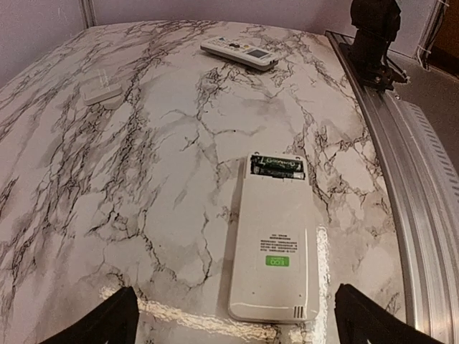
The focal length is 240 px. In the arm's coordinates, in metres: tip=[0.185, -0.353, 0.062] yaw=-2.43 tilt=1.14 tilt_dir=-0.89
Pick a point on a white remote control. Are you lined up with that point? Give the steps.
White remote control: at (260, 59)
Going straight down, the gripper lands at: (233, 317)
Offset right in the picture: about 0.040 m
Offset up in the picture: about 0.316 m
Picture right, in the arm's axes = (cos(yaw), sin(yaw)) = (cos(-2.43), sin(-2.43)) = (-0.757, -0.653)
Picture up, in the arm's axes = (-sin(yaw), cos(yaw)) = (0.653, -0.757)
Move = offset right * picture right + offset up * picture up = 0.040 * (-0.757, -0.653) + 0.316 * (0.653, -0.757) = (0.176, -0.265) m
Target = tip + move = (0.185, -0.353) + (0.176, -0.265) = (0.361, -0.618) m
Length of the move = sqrt(0.176^2 + (-0.265)^2) = 0.318 m
Lined up (within 0.02 m)? 0.318 >= 0.02, so no
